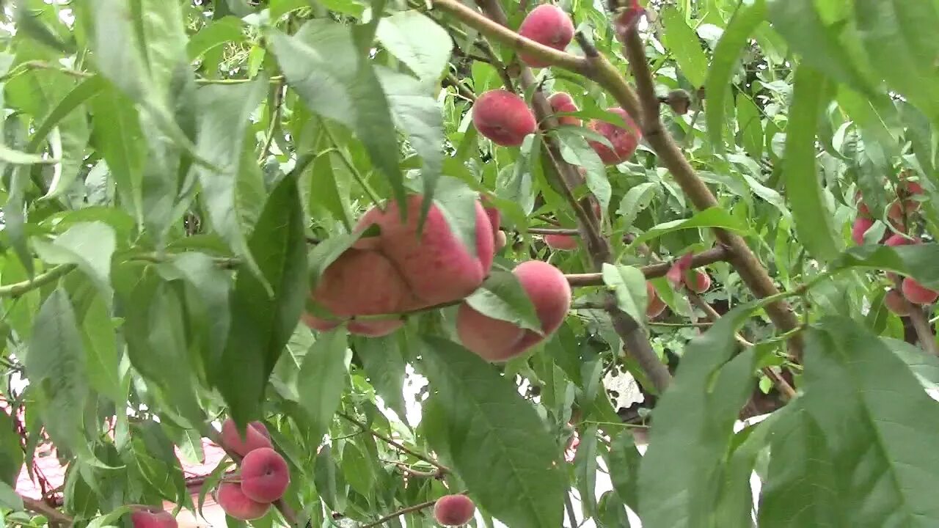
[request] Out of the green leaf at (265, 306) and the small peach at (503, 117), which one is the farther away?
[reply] The small peach.
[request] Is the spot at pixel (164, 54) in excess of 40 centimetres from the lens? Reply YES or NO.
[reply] YES.
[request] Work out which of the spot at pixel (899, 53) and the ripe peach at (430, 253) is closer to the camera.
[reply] The spot at pixel (899, 53).
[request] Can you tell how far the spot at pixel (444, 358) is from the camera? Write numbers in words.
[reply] Sixty-six centimetres.
